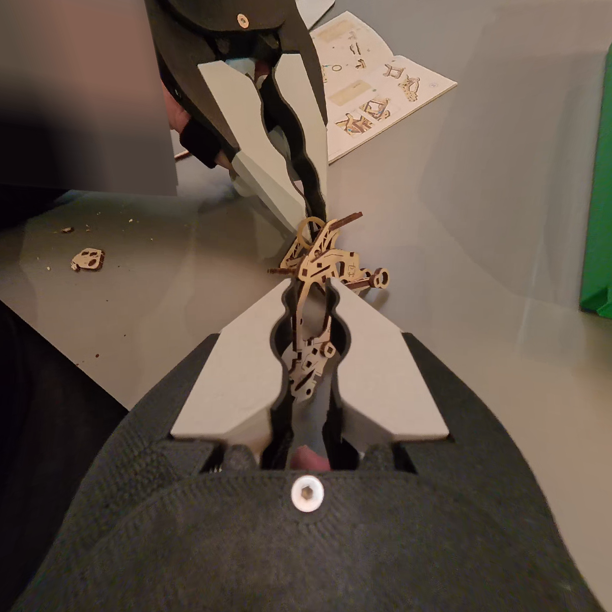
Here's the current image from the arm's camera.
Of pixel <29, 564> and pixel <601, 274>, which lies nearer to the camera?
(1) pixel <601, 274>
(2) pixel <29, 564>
1
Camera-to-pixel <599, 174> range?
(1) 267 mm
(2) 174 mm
2
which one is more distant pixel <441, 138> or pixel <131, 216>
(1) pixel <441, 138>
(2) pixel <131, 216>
2
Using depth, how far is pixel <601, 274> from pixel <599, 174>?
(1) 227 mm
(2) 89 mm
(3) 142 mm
2
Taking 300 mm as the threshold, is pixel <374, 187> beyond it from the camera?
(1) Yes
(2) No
2
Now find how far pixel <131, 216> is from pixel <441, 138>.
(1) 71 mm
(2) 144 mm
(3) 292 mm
3
